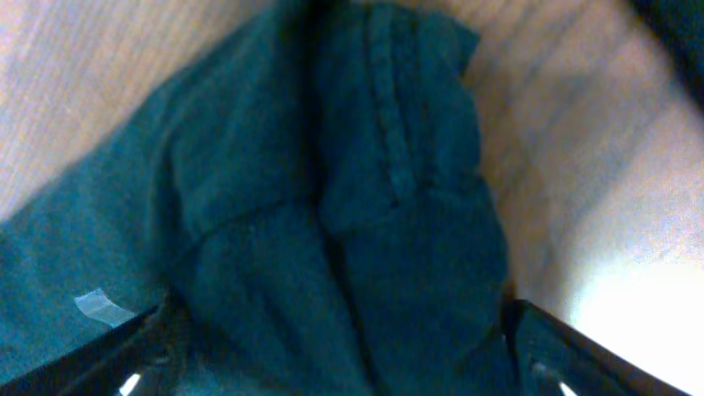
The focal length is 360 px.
Q1. How far off is the dark cloth at [329, 165] from the fingertips in each gripper direction, in meters? Reply in plain English.
A1. The arm brings its fingertips to the dark cloth at [329, 165] by translating the gripper 0.004 m to the left, 0.045 m up and 0.001 m forward.

